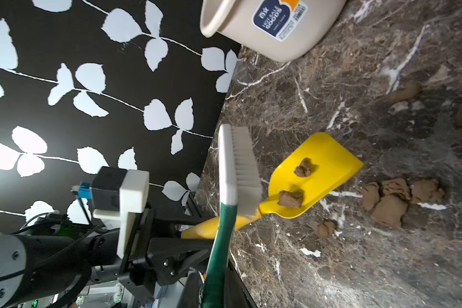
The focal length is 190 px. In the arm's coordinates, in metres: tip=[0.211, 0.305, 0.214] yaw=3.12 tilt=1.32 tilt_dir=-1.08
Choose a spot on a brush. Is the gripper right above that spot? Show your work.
Brush: pixel (227, 173)
Going straight down, the gripper lands at: (403, 286)
Gap right in the picture ≈ 0.002 m
Gap up in the picture ≈ 0.061 m
Picture right, in the arm's axes = (cos(yaw), sin(yaw)) = (cos(3.12), sin(3.12)) = (-1.000, 0.022)
Picture up, in the arm's axes = (-sin(yaw), cos(yaw)) = (-0.022, -1.000)
Move = gap right × picture right + gap up × picture up = 0.002 × (-1.000, 0.022) + 0.061 × (-0.022, -1.000) = (-0.003, -0.061) m
Target = tip + move = (0.211, 0.305) + (-0.003, -0.061) = (0.208, 0.244) m
Distance to move = √((-0.003)² + (-0.061)²) = 0.061 m
Lined up (within 0.02 m)? 0.061 ≥ 0.02, so no
